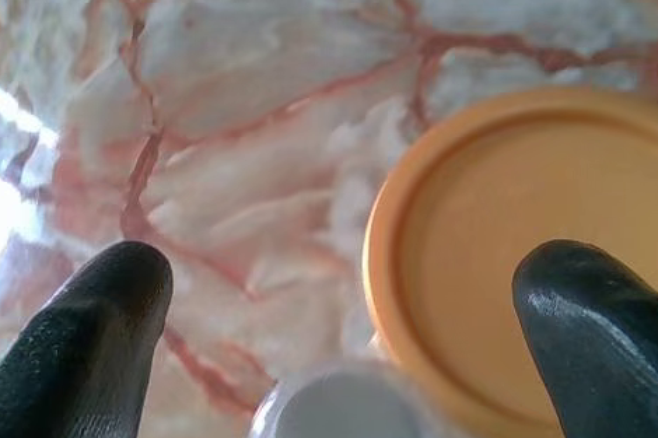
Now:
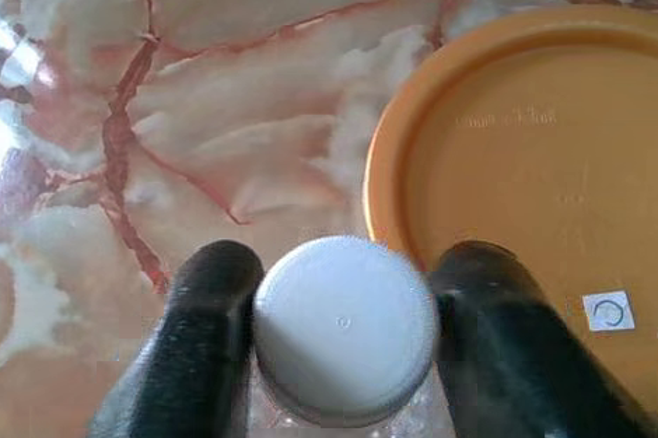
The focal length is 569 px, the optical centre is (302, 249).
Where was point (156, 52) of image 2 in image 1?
[161, 143]
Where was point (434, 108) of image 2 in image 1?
[419, 192]
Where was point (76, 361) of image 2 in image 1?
out of view
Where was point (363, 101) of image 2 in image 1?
[356, 173]
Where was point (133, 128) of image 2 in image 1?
[148, 217]
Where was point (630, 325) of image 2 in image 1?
hidden
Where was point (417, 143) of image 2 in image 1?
[407, 226]
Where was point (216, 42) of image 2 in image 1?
[215, 129]
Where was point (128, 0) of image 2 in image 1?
[131, 97]
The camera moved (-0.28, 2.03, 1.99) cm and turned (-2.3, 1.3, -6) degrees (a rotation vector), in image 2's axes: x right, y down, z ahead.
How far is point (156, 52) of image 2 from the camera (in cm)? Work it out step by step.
Match in image 1: (161, 143)
Lens distortion: small
Without the rotation = (161, 143) rotated by (2.3, -1.3, 6) degrees = (159, 103)
Parallax in y = 103 - 52 = 51 px
Pixels from centre = 103 - 249 = -146 px
Depth = (focal length * move down - pixels from centre * move ahead) / parallax = (569 * 2.03 - (-146) * 1.99) / 51 = (1155.07 - (-290.54)) / 51 = 1445.61 / 51 = 28.3 cm
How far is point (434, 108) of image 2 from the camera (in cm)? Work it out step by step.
Match in image 1: (419, 192)
Lens distortion: small
Without the rotation = (419, 192) rotated by (2.3, -1.3, 6) degrees = (413, 181)
Parallax in y = 181 - 108 = 73 px
Pixels from centre = 181 - 249 = -68 px
Depth = (focal length * move down - pixels from centre * move ahead) / parallax = (569 * 2.03 - (-68) * 1.99) / 73 = (1155.07 - (-135.32)) / 73 = 1290.39 / 73 = 17.7 cm
